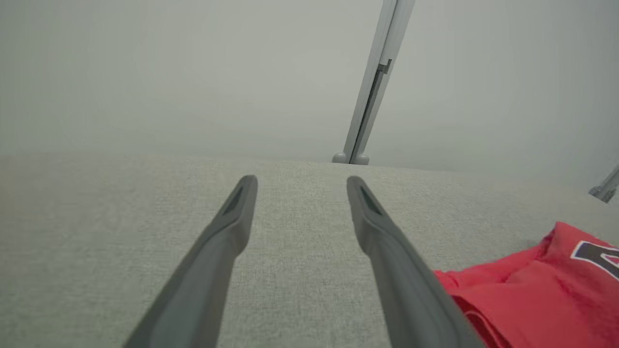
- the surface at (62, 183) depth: 25 centimeters
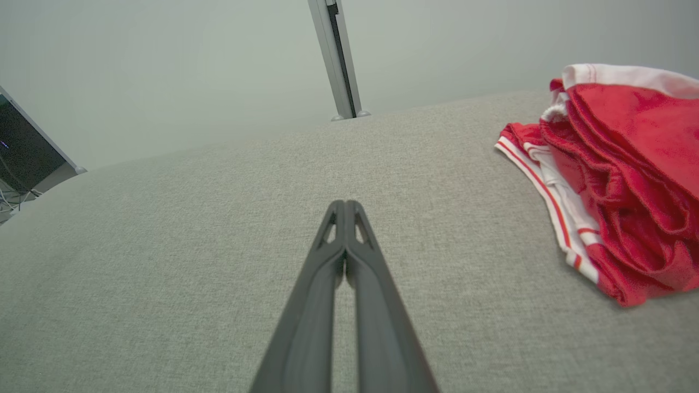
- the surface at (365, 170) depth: 29 centimeters
